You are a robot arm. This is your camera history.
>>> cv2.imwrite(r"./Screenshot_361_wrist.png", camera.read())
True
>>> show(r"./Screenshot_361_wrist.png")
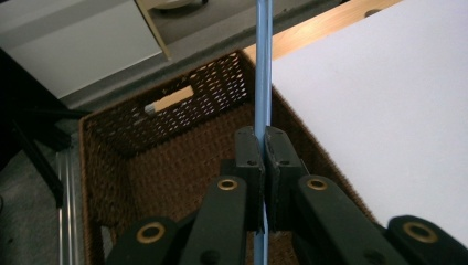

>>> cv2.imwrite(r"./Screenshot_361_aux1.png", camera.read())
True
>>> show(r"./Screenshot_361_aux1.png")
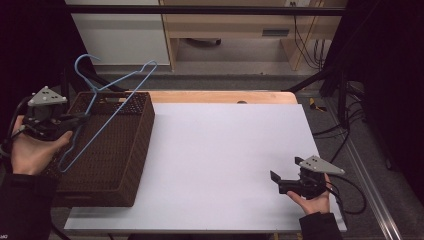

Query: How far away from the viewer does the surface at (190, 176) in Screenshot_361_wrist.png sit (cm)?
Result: 39.0 cm
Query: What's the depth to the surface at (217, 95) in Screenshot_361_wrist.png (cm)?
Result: 41.2 cm
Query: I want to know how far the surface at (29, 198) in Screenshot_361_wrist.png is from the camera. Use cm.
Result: 116.4 cm
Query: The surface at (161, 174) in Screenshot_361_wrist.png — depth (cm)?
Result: 40.1 cm
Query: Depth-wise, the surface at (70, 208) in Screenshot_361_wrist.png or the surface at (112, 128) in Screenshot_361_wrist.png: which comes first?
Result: The surface at (112, 128) in Screenshot_361_wrist.png
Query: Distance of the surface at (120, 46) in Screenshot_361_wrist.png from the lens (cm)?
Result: 131.7 cm
